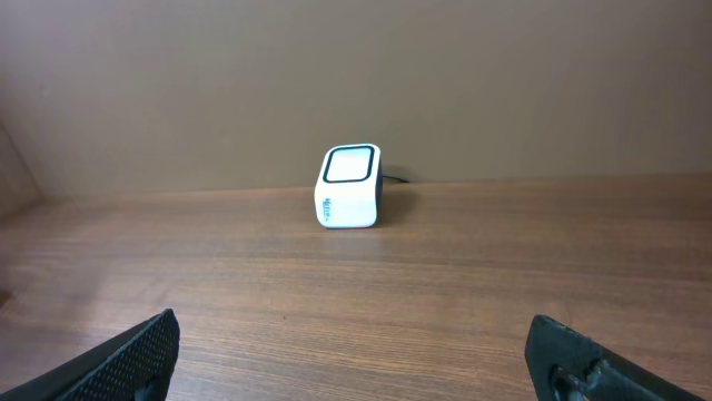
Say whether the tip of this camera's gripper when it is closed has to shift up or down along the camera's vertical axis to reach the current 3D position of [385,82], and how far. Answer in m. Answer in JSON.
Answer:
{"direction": "up", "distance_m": 0.217}

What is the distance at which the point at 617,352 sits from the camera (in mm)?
279

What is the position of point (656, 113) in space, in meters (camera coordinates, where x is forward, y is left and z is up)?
(0.492, -0.419, 0.119)

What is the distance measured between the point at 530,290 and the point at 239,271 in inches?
13.38

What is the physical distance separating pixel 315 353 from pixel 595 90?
0.503 metres

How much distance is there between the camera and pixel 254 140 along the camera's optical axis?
67.6 centimetres

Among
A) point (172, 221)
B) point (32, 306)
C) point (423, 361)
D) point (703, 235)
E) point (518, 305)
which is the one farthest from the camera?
point (172, 221)

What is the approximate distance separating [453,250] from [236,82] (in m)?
0.462

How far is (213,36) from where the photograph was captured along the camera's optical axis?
23.61 inches

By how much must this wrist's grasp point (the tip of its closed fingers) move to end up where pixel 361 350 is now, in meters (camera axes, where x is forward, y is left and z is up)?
(0.225, -0.008, -0.099)

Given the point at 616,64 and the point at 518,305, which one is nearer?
the point at 518,305

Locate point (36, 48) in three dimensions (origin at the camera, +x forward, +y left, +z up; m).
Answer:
(0.703, 0.621, 0.296)

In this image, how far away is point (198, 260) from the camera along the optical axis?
1.658 feet

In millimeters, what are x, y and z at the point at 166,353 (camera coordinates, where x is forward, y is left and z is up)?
(89, 46, -38)

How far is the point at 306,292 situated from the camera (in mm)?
404

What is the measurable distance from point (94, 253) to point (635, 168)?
2.790 ft

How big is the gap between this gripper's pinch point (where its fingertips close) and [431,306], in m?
0.281

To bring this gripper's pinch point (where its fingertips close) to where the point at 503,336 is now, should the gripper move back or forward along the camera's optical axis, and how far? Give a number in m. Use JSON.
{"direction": "forward", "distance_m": 0.214}

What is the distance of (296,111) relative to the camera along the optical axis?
2.060 ft

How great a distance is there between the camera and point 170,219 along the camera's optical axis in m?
0.646

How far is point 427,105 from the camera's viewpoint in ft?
1.857

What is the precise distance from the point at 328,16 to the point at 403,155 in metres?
0.247

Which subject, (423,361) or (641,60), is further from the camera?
(641,60)

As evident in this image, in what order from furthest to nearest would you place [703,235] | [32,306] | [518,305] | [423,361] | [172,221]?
[172,221] > [32,306] > [703,235] > [518,305] > [423,361]

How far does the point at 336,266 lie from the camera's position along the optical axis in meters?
0.440

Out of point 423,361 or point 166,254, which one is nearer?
point 423,361

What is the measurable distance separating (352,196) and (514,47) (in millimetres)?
306
